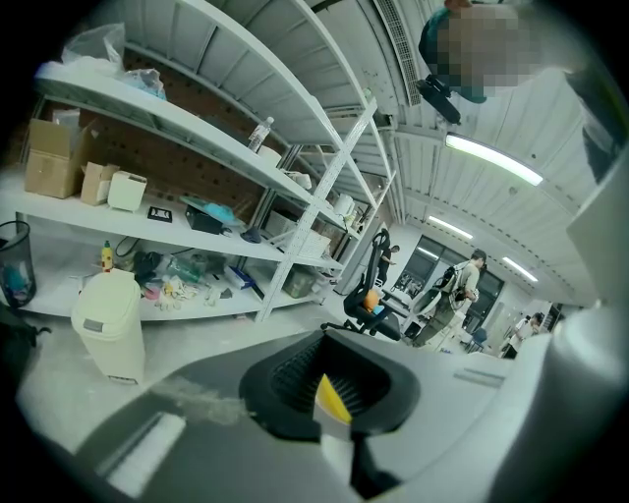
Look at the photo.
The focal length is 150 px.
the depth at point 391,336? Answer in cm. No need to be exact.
Estimated at 99 centimeters.
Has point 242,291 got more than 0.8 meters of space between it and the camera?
Yes.
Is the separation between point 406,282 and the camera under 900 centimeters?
Yes.
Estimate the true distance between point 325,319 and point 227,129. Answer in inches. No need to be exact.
Straight line: 68 inches.
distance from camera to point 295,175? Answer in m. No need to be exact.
Close to 0.84 meters.
